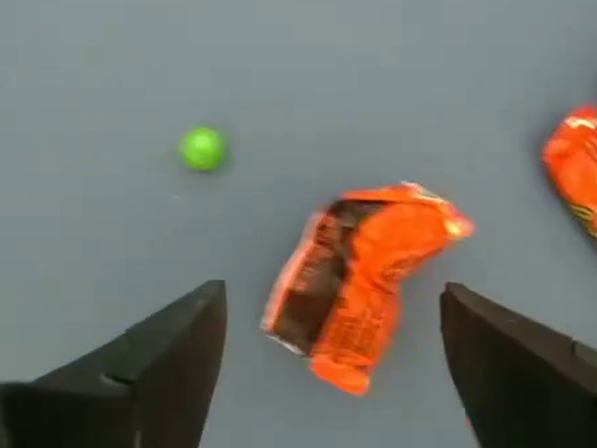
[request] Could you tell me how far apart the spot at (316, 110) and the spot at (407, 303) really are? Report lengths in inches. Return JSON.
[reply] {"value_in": 3}
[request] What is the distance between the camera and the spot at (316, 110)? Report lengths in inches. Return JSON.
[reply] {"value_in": 6}
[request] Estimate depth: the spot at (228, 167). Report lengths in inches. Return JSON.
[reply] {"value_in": 6}
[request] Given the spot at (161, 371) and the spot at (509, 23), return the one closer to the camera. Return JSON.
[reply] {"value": "spot at (161, 371)"}
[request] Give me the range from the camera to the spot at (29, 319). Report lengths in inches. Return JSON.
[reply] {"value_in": 5}
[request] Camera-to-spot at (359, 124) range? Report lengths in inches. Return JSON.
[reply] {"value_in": 6}
